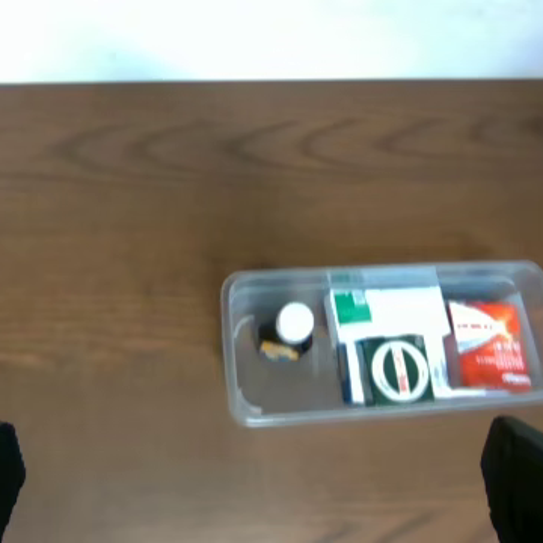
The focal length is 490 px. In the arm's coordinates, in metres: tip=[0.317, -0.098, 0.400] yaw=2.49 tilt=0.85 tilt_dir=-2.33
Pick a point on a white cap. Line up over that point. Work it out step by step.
White cap: at (294, 317)
Where the gripper would land: (184, 464)
Error right in the picture: about 0.085 m
Error up in the picture: about 0.116 m
Picture right, in the arm's axes = (cos(yaw), sin(yaw)) = (cos(2.49), sin(2.49)) = (-0.795, 0.606)
Picture up, in the arm's axes = (-sin(yaw), cos(yaw)) = (-0.606, -0.795)
Move = error right * picture right + error up * picture up = 0.085 * (-0.795, 0.606) + 0.116 * (-0.606, -0.795) = (-0.138, -0.041) m
Target = tip + move = (0.317, -0.098) + (-0.138, -0.041) = (0.179, -0.139) m
Distance to move = sqrt((-0.138)^2 + (-0.041)^2) = 0.144 m
Lined up before moving (within 0.02 m)? 0.144 >= 0.02, so no
